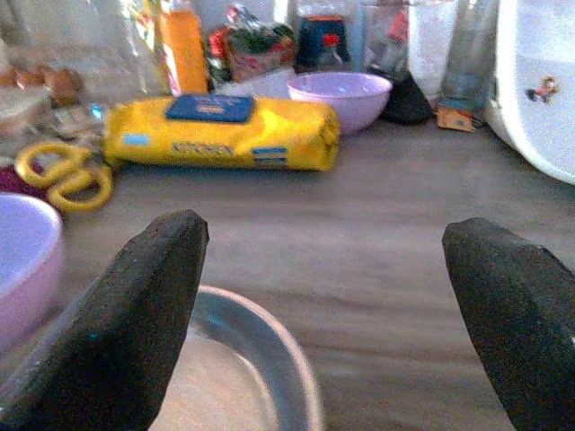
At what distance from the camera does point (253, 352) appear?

Approx. 6.9 inches.

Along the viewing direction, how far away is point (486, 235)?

Approx. 3.3 inches.

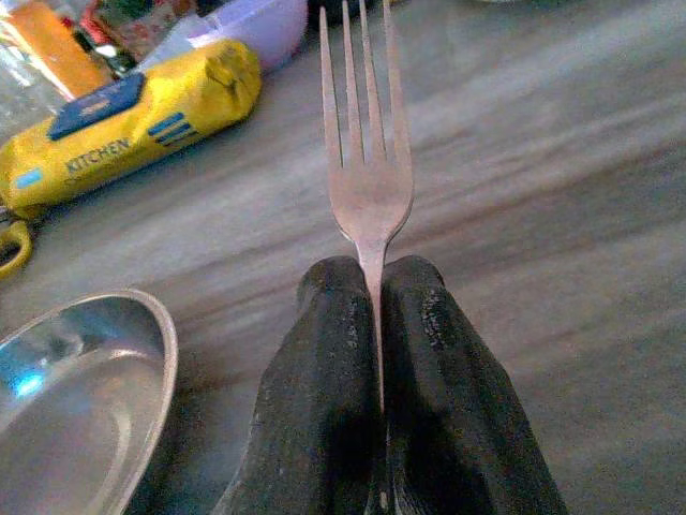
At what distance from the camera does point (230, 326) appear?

Approx. 7.6 inches.

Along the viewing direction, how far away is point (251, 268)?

Approx. 8.7 inches.

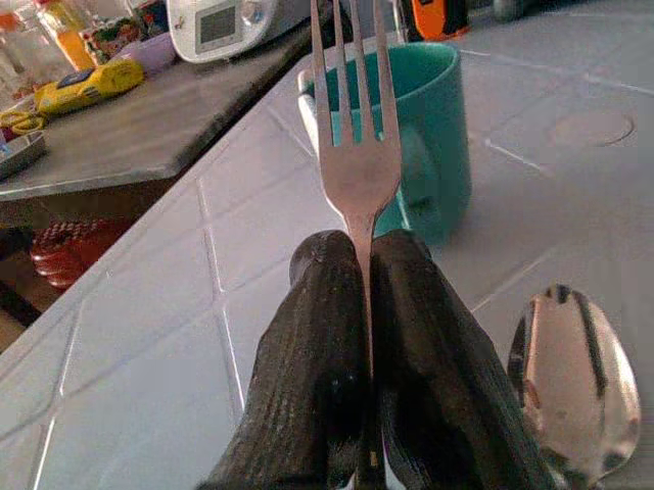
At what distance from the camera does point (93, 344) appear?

Approx. 10.5 inches.

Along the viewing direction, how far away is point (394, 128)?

Approx. 4.6 inches.

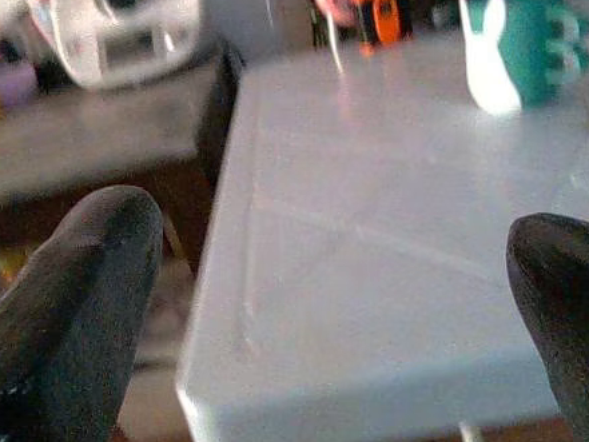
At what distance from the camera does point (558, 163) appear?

Approx. 14.0 inches.

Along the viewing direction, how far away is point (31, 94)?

Approx. 42.3 inches.

